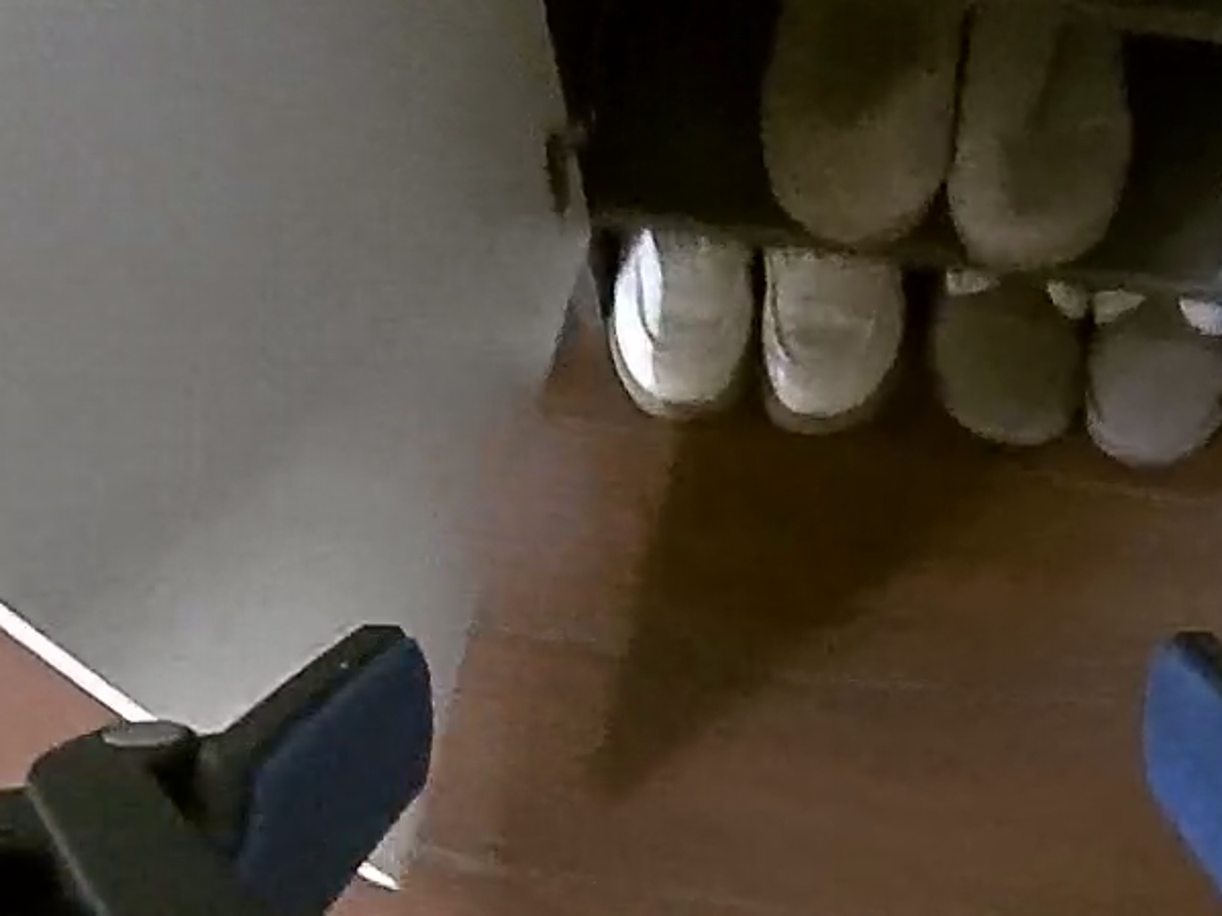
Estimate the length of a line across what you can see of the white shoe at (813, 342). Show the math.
True size ≈ 8.4 cm
Edges: (762, 338), (900, 350)
Size in pixels = √((900 - 762)² + (350 - 338)²) = 139 px
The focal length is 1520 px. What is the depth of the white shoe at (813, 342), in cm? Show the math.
Distance from the camera = focal length · true size / size in pixels = 1520 · 8.4 / 139 = 91.9 cm
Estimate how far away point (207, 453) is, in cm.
45.2
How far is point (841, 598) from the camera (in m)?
0.894
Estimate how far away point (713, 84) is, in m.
0.873
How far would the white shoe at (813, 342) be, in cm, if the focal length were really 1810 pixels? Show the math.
Distance from the camera = focal length · true size / size in pixels = 1810 · 8.4 / 139 = 109.4 cm
